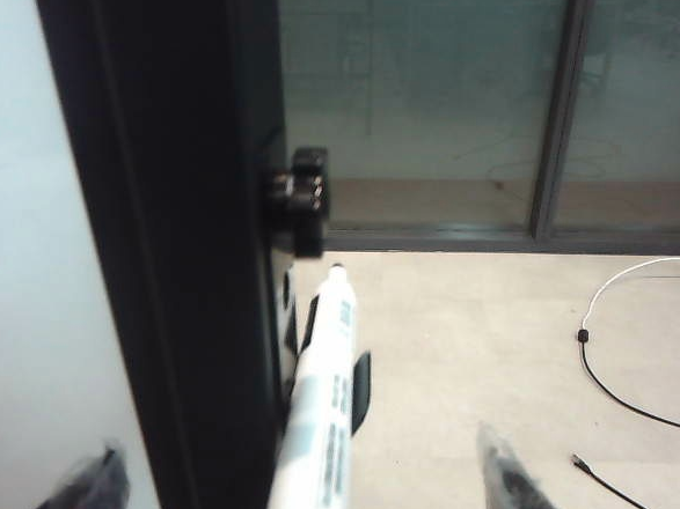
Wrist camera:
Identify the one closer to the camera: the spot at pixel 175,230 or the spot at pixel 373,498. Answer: The spot at pixel 175,230.
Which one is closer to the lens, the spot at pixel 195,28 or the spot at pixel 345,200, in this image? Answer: The spot at pixel 195,28.
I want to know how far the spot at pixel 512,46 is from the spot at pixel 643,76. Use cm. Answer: About 40.4 cm.
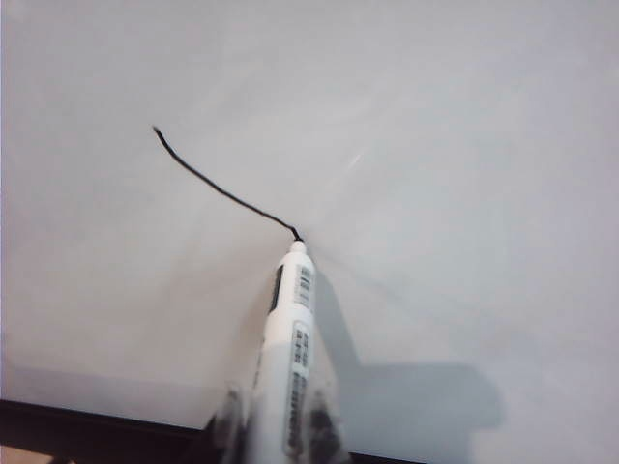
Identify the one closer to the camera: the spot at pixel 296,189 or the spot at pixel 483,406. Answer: The spot at pixel 296,189.
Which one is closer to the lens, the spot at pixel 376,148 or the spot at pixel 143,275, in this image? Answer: The spot at pixel 376,148.
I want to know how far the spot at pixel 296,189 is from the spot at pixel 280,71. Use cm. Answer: About 4.6 cm.
